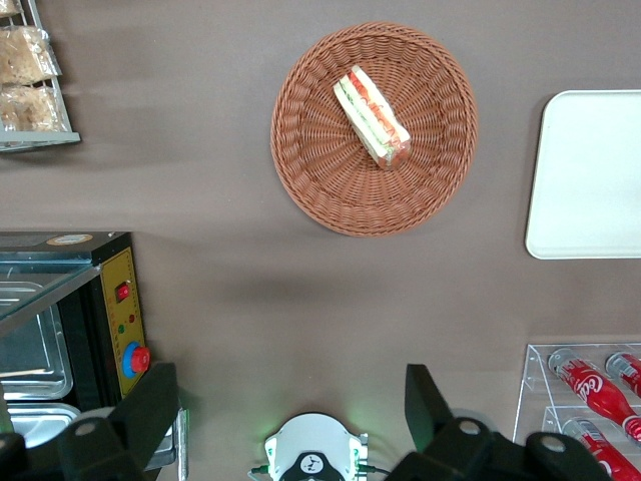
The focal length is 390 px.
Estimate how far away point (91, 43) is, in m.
0.56
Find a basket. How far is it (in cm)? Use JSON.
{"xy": [326, 165], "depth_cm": 60.8}
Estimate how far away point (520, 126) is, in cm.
59.8
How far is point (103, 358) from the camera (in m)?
0.56
